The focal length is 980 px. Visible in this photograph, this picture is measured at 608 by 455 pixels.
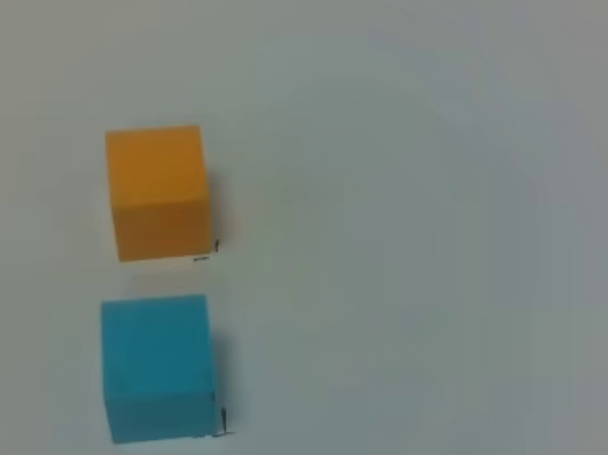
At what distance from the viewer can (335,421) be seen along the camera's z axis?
0.383 metres

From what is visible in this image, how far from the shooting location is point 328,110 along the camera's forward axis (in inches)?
19.16

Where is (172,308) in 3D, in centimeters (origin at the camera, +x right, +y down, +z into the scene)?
(-4.9, 3.0, 36.5)

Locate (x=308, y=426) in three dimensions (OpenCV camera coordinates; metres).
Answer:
(0.002, 0.078, 0.381)

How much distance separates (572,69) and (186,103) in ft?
0.642

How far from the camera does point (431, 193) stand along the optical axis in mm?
458

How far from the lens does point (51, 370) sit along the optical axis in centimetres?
38.9

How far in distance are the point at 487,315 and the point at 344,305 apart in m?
0.060

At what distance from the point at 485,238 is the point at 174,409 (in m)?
0.168

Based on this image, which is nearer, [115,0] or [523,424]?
[523,424]

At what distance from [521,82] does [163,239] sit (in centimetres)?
20.6

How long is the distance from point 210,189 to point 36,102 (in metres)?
0.099

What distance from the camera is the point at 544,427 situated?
1.270 feet

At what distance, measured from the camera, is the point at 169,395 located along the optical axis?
1.137ft

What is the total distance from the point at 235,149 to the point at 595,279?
172 millimetres

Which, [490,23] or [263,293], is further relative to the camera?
[490,23]

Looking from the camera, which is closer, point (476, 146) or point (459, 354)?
point (459, 354)

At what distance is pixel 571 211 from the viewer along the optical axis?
1.496 ft

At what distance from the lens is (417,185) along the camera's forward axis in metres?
0.460

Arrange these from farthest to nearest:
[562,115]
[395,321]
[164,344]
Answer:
1. [562,115]
2. [395,321]
3. [164,344]

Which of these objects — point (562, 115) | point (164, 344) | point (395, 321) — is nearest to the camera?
point (164, 344)

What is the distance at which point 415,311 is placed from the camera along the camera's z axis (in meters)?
0.417

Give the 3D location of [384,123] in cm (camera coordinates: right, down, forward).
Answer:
(3.9, -5.0, 48.3)
